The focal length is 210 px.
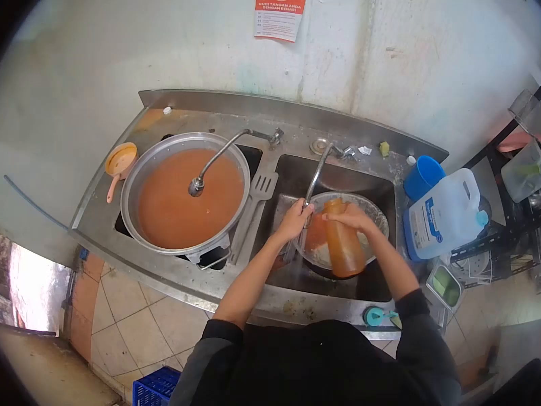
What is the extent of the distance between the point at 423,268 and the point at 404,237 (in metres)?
0.130

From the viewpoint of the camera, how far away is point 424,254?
0.476m

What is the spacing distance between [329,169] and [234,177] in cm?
47.5

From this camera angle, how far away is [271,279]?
2.715 ft

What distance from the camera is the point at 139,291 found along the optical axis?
113.3cm

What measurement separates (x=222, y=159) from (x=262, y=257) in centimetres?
41.3

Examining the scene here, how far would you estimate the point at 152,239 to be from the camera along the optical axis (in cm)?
61.2

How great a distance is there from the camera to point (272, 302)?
1.678 ft

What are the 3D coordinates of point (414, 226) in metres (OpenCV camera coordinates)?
(0.445, 0.073, 0.534)

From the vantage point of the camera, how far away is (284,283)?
2.659ft

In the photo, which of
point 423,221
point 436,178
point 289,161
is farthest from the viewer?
point 289,161

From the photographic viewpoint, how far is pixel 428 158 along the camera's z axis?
1.893 feet

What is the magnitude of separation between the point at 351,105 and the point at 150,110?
0.943m

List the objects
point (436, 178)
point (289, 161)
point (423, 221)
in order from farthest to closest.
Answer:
point (289, 161) → point (436, 178) → point (423, 221)

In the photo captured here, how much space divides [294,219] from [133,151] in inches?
27.74

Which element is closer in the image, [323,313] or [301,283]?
[323,313]

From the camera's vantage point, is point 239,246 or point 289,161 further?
point 289,161

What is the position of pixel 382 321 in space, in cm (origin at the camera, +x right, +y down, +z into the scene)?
(32.0, 34.8, 47.0)

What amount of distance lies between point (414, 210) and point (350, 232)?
25.1 cm

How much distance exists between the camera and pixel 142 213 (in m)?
0.629

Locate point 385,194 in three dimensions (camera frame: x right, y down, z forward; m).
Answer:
(0.460, -0.035, 0.746)

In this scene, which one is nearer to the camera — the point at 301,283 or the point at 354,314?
the point at 354,314

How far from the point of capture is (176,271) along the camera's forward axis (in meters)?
0.541
